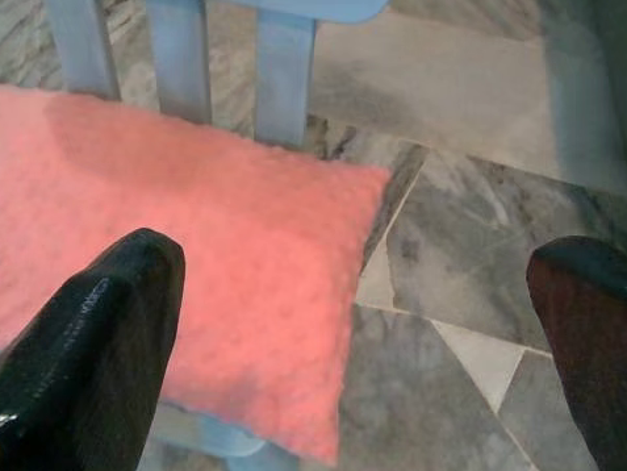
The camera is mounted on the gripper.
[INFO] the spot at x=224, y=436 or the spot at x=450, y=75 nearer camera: spot at x=224, y=436
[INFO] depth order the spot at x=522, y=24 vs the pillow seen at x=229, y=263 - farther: spot at x=522, y=24
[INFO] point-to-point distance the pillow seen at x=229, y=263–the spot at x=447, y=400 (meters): 0.464
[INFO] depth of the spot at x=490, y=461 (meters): 0.689
